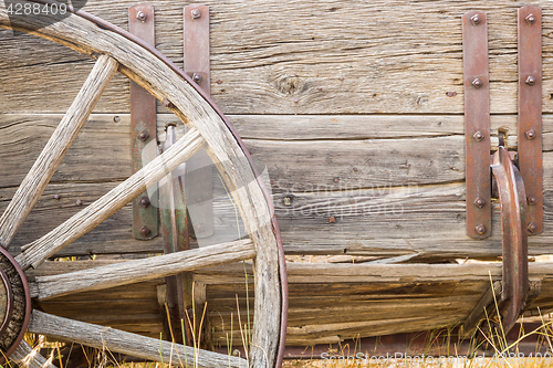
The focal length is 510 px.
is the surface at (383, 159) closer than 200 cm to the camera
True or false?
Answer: True
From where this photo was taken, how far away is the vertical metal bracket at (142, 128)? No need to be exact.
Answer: 113 cm
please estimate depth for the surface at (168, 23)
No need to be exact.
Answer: 114 cm
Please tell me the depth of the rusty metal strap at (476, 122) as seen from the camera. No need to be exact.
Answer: 114 cm
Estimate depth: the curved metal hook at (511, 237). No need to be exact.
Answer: 109 cm
